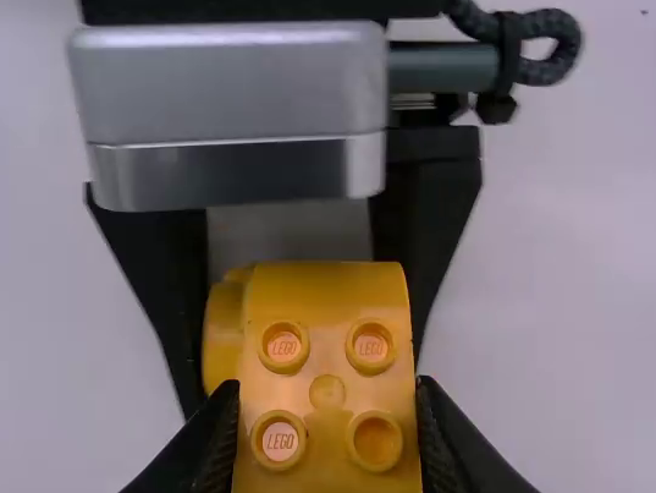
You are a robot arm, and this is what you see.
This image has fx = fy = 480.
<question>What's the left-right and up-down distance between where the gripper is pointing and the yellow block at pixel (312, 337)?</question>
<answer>That's 0.3 cm left and 1.6 cm up.</answer>
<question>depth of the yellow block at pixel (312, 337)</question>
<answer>The camera is 8.9 cm from the yellow block at pixel (312, 337).</answer>
